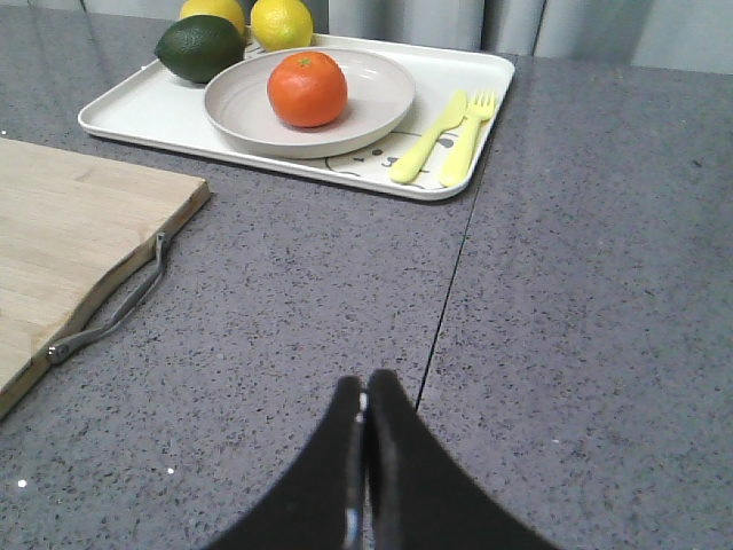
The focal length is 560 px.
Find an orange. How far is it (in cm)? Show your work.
Position in the image: (306, 86)
Opposite edges: (267, 88), (346, 88)
Span in pixels = 346 - 267 = 79 px
Actual span: about 6.9 cm
Depth = focal length * actual span / span in pixels = 560 * 6.9 / 79 = 48.9 cm
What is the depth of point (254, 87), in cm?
57.0
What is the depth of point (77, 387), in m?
0.325
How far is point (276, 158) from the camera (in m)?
0.484
